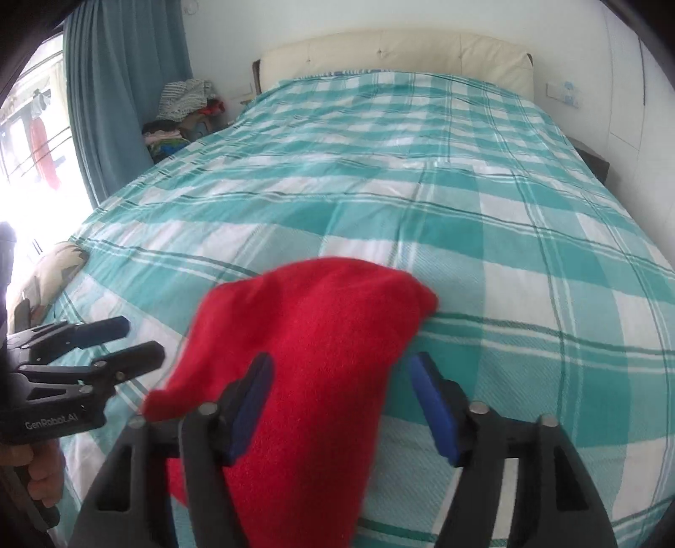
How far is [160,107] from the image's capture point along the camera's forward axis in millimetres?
1325

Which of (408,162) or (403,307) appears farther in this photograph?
(408,162)

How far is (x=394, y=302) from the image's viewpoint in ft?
0.551

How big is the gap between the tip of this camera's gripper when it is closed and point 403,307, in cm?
6.2

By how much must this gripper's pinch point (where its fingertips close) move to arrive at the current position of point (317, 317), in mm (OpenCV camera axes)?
(-16, -19, 40)

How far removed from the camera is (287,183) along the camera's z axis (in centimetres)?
41.1

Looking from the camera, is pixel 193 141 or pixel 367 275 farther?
pixel 193 141

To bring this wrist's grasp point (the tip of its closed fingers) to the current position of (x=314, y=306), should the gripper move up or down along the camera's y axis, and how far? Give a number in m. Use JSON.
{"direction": "up", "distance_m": 0.025}

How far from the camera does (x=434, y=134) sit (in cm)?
58.9

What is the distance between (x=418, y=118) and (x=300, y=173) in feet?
1.961

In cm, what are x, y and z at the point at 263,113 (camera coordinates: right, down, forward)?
(-39.3, -90.6, 106.7)

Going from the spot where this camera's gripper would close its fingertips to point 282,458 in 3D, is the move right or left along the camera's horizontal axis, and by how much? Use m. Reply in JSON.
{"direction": "left", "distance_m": 0.030}

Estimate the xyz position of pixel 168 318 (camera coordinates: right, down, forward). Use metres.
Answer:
(-0.184, 0.030, 0.233)

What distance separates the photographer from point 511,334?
0.168 meters

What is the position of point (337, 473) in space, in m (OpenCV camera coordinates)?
(-0.001, 0.091, 0.105)

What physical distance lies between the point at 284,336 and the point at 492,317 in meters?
0.160

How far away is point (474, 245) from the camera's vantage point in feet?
0.777

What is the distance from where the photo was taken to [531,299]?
0.605ft

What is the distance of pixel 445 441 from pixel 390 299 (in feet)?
0.361

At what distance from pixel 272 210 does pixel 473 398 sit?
0.317 meters

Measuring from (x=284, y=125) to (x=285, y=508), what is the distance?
3.570ft

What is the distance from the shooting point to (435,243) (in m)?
0.243

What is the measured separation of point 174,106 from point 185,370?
225.6 centimetres

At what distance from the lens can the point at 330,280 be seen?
0.631 feet

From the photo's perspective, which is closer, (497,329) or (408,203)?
(497,329)

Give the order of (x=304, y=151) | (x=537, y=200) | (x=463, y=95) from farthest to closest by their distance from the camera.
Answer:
(x=463, y=95) → (x=304, y=151) → (x=537, y=200)

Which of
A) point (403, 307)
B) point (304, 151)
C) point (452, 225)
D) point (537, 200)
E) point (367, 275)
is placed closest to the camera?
point (403, 307)
